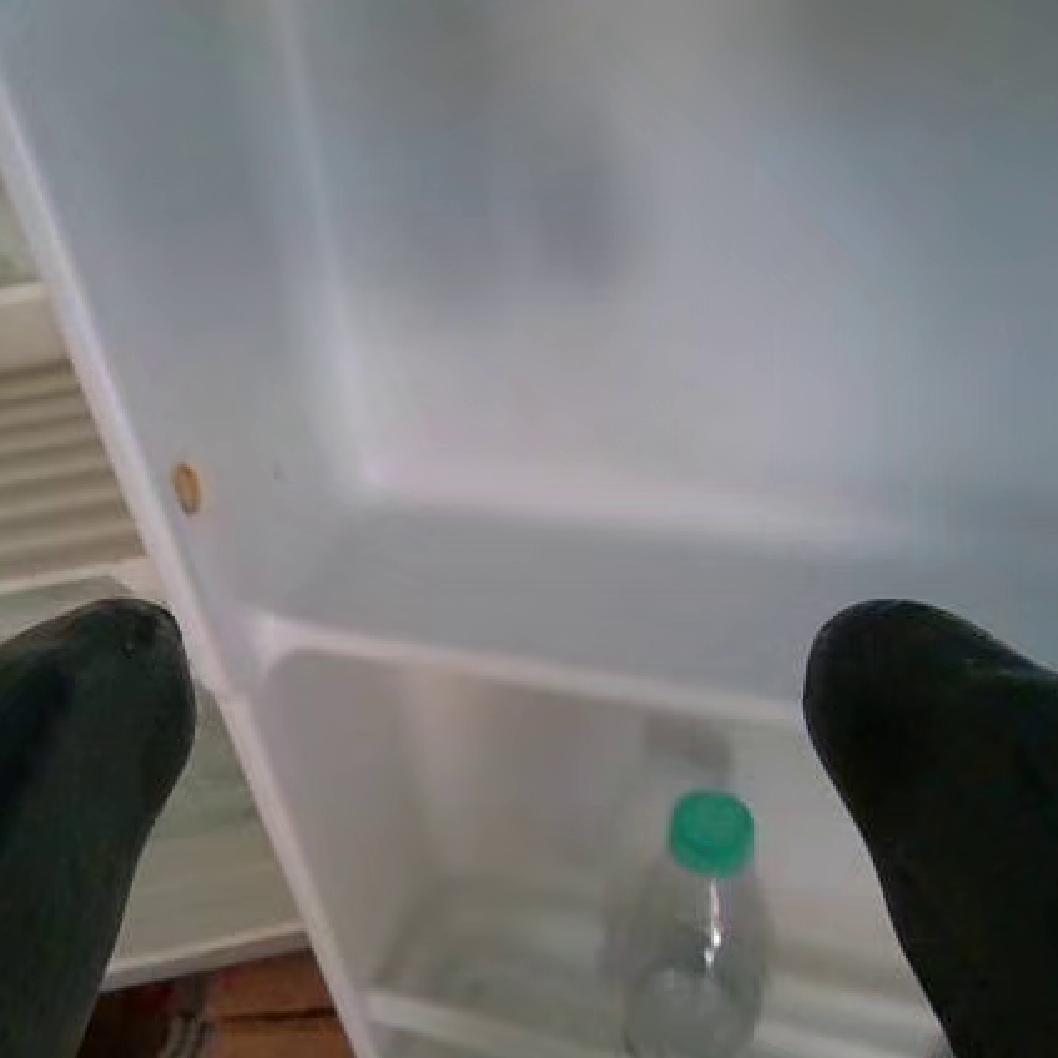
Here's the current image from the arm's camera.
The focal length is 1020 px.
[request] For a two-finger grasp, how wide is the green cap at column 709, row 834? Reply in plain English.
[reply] A gripper closing on the green cap at column 709, row 834 needs an opening of about 3 cm.
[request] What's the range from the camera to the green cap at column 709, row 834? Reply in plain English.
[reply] The green cap at column 709, row 834 lies at roughly 35 cm from the camera.
